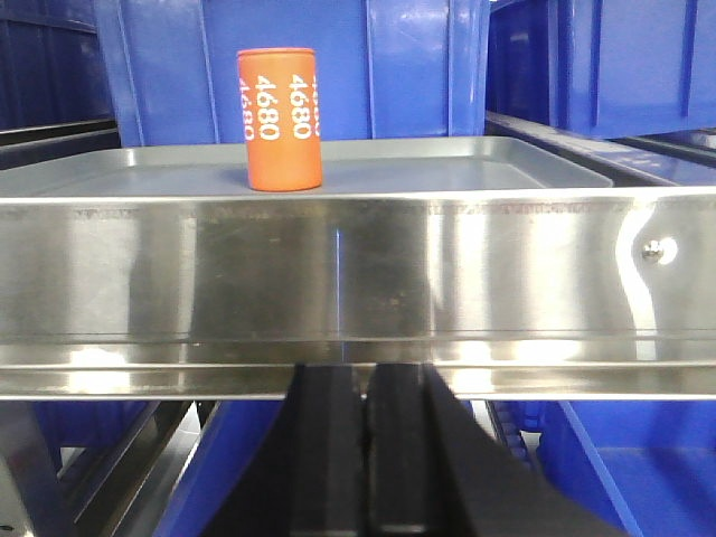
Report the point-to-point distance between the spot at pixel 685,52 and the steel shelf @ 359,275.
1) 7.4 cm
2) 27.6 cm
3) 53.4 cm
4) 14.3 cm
3) 53.4 cm
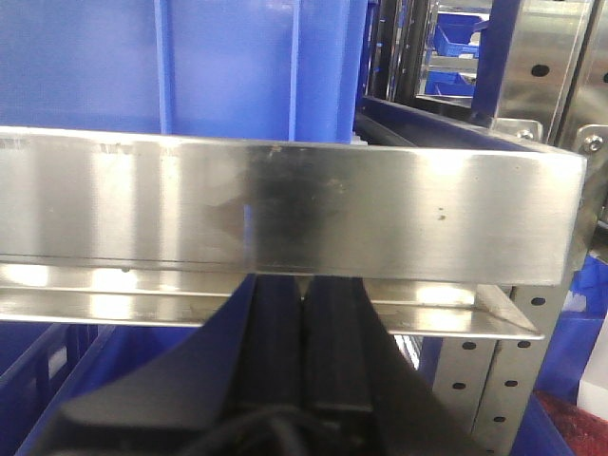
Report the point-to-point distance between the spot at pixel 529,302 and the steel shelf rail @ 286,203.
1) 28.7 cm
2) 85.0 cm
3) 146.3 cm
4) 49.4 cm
1) 28.7 cm
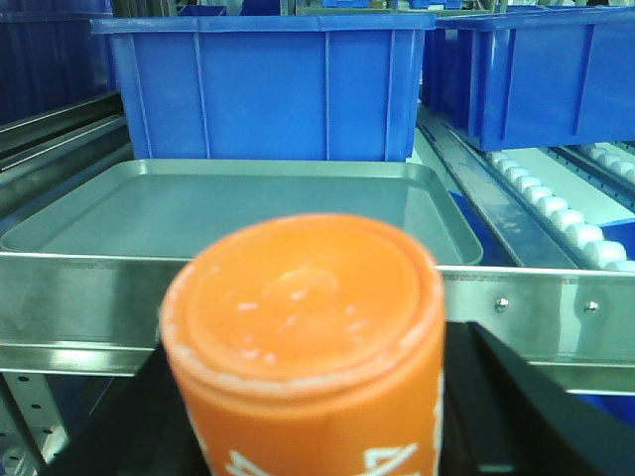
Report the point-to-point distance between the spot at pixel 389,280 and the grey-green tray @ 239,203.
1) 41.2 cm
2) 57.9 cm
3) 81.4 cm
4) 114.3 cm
1) 41.2 cm
